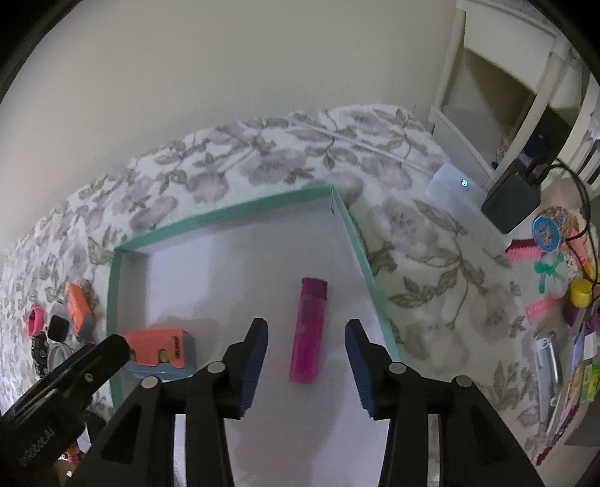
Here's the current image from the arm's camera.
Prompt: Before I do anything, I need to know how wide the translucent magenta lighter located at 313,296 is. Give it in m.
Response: ~0.020 metres

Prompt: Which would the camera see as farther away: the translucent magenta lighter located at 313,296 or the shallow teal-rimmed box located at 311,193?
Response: the shallow teal-rimmed box

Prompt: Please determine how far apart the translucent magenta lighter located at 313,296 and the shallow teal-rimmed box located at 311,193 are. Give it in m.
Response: ~0.091 metres

